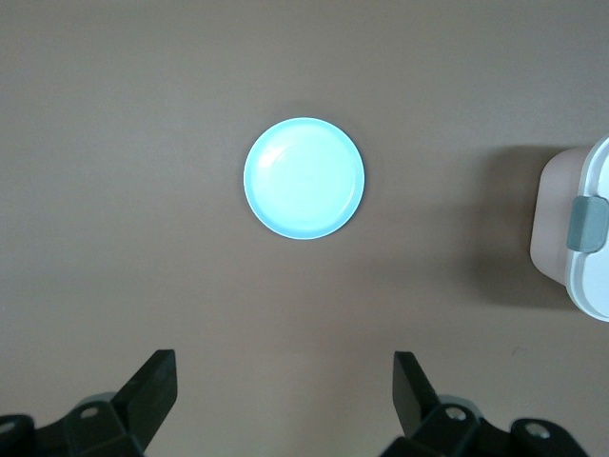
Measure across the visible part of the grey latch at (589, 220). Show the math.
Real span ~ 6.5 cm
Endpoints: (584, 252), (593, 196)
Span in pixels = sqrt((593 - 584)**2 + (252 - 196)**2) = 57 px
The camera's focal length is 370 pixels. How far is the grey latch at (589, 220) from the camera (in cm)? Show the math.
Distance = focal length * real span / span in pixels = 370 * 6.5 / 57 = 42.2 cm
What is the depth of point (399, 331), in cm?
61.6
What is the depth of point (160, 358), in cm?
14.0
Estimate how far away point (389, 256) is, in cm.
59.8
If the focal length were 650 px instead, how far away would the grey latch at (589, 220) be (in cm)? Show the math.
Distance = focal length * real span / span in pixels = 650 * 6.5 / 57 = 74.1 cm
